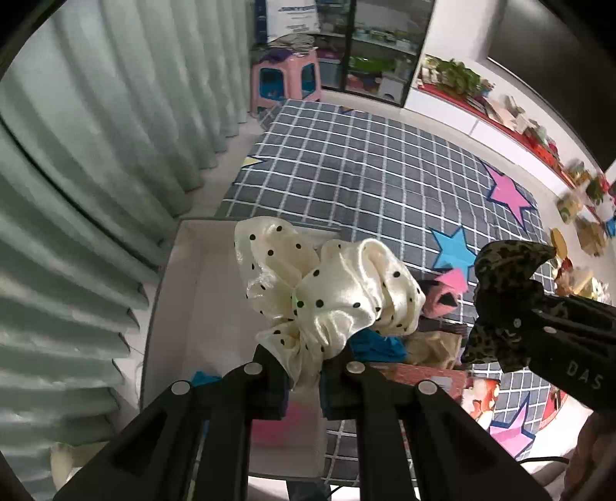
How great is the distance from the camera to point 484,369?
28.7 cm

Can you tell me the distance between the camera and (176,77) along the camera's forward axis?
0.586 metres

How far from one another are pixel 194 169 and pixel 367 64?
131.6 centimetres

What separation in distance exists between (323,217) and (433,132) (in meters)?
1.530

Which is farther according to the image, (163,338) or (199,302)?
(199,302)

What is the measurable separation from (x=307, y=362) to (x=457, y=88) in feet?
6.501

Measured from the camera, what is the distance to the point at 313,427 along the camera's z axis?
10.17 inches

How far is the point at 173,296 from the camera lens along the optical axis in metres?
0.261

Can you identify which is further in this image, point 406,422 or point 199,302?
point 199,302

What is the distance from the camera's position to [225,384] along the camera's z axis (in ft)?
0.228

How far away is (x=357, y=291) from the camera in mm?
77

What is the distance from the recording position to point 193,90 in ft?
2.370

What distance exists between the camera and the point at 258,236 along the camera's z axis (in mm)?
87

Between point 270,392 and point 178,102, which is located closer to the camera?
point 270,392

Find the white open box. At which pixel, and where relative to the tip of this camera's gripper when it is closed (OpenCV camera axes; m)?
(200, 291), offset (-0.151, 0.008, 0.197)

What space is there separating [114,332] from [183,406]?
1.044 metres

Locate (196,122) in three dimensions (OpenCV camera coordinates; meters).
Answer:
(-0.465, -0.621, 0.838)

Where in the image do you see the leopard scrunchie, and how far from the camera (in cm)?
[500, 278], 9.6 cm

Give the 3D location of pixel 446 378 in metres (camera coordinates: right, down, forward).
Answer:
(0.124, 0.100, 0.158)
